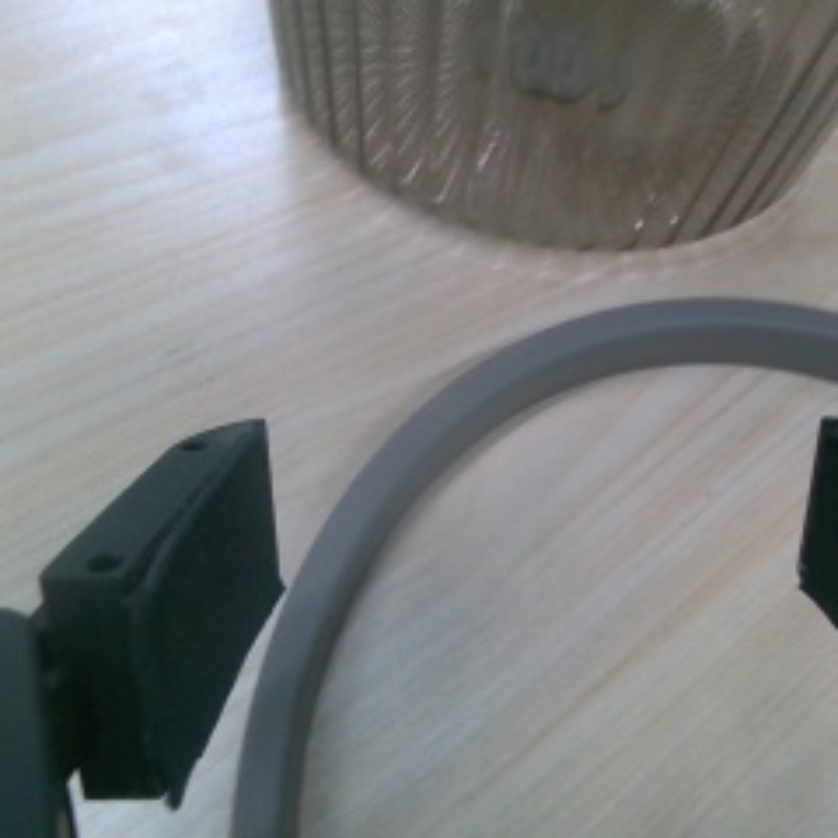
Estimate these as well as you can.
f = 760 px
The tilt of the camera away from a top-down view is 31°.
